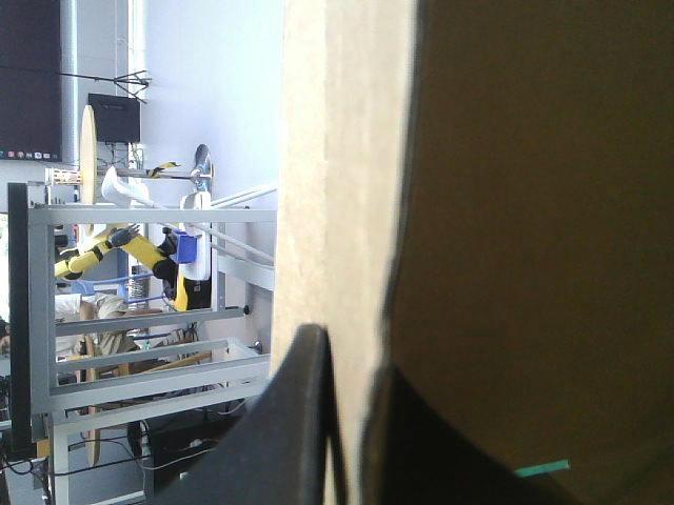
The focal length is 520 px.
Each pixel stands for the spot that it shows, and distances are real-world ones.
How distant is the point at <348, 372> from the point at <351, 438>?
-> 1.6 centimetres.
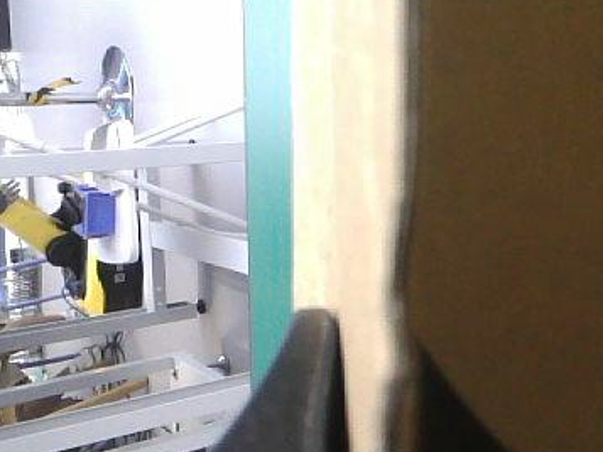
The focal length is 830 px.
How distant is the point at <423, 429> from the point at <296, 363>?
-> 2.0 centimetres.
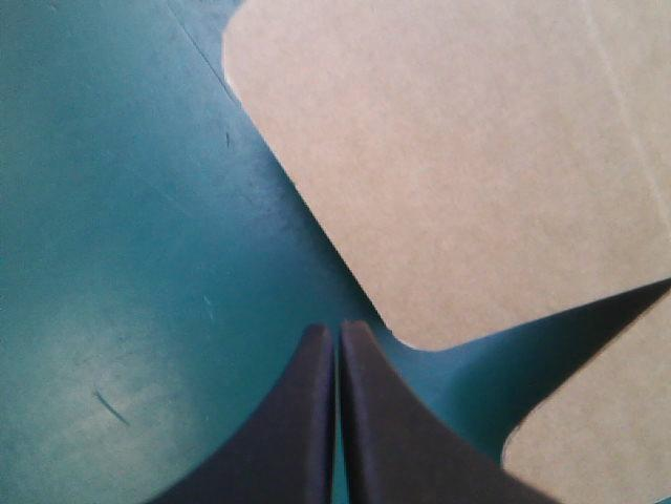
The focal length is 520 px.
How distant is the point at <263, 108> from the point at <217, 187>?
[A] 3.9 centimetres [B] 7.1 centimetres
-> [B]
